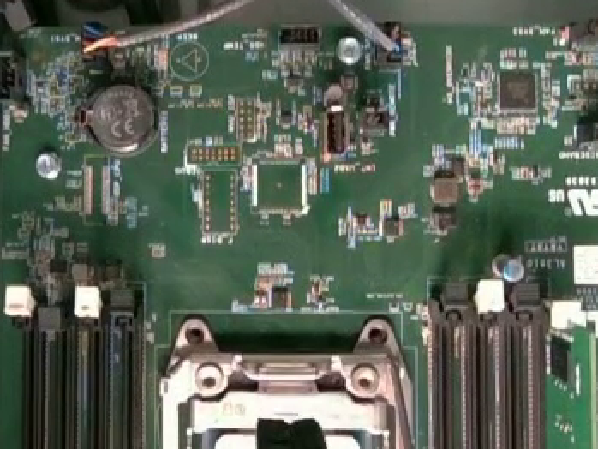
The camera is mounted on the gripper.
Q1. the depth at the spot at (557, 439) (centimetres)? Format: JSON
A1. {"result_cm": 20.4}

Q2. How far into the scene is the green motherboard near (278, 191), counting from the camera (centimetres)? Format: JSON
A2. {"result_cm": 21.1}

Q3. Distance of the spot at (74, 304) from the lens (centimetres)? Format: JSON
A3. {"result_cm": 20.8}

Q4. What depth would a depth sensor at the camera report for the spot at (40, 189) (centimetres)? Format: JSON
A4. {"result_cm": 20.8}

